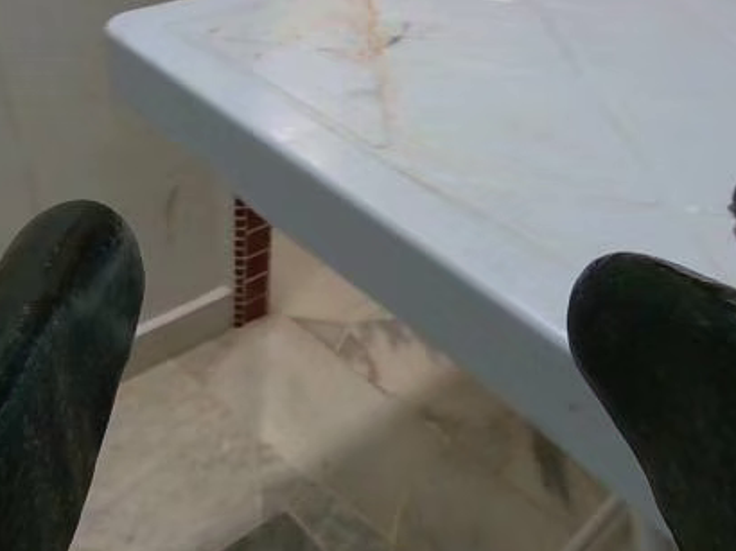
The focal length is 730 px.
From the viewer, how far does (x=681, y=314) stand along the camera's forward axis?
8.6 cm

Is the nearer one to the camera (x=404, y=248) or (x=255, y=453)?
(x=404, y=248)

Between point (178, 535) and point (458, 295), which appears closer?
point (458, 295)

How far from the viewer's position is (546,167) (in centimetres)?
31.6

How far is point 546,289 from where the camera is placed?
0.834 ft

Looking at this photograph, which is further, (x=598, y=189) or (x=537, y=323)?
(x=598, y=189)

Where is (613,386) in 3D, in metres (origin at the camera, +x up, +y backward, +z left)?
(-0.015, -0.100, -0.032)

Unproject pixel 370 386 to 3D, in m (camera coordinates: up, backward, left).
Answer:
(-0.175, -1.169, -0.001)

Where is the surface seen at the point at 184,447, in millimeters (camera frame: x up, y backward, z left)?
(-246, -1043, 265)

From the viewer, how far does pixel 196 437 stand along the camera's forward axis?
1.06 m

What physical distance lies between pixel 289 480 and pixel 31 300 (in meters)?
1.00

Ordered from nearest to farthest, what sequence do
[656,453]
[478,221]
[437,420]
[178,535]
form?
[656,453] → [478,221] → [178,535] → [437,420]

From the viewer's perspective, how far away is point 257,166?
324 mm

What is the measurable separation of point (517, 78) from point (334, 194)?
0.15m

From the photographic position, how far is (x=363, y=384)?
1170 millimetres

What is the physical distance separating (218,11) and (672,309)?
383 mm

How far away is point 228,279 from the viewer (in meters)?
1.17

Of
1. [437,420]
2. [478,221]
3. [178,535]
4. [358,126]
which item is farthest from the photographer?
[437,420]

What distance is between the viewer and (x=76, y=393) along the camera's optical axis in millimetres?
77

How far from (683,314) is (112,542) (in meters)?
0.98

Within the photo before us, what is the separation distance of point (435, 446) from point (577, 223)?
85.1cm

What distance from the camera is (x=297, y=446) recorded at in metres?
1.07

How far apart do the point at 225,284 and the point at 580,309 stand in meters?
1.10
